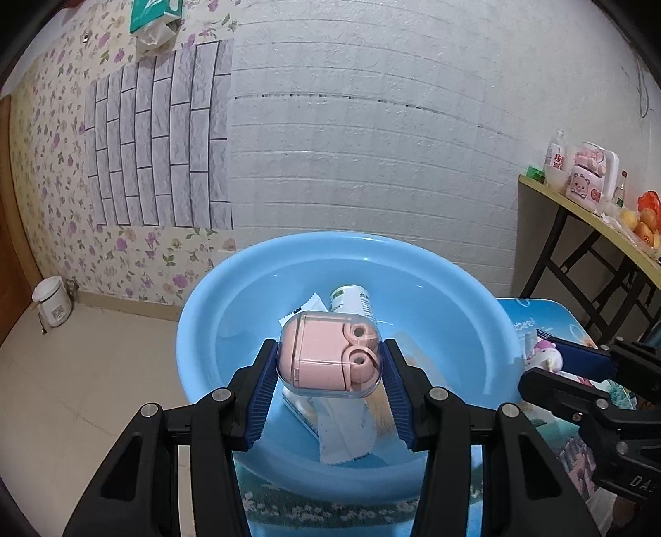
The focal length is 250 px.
Guess how far point (254,118) is from the lens. Report lengths in metres. Roughly is fine. Reply in plain English.
0.55 m, roughly.
How far away does point (233,286) sit from the point where this was shot (metres)? Roughly is fine. Reply in plain English.
Its depth is about 0.21 m.
How much farther from the viewer is point (134,303) than point (508,106) (metres)? Roughly is fine. Reply in plain English.
I'd say 0.45 m.
How far away from the viewer does point (331,412) sit (metres)? Roughly is fine. Reply in plain English.
Approximately 0.14 m.
